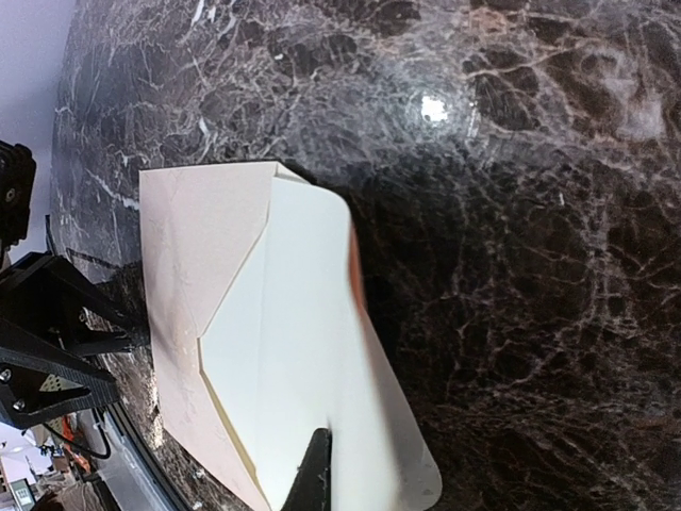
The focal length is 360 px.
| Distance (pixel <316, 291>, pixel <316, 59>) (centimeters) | 6.4 |
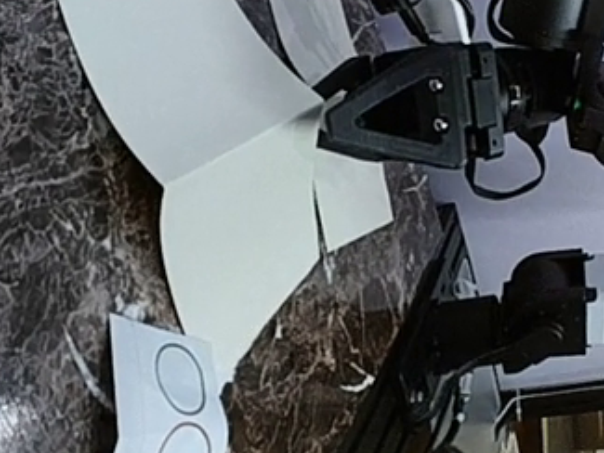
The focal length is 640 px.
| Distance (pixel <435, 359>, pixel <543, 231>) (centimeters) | 26.6 |
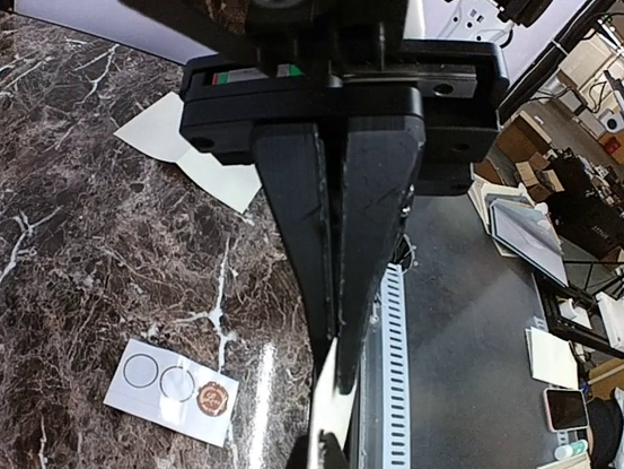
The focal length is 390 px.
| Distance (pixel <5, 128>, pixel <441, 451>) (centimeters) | 66.8 |
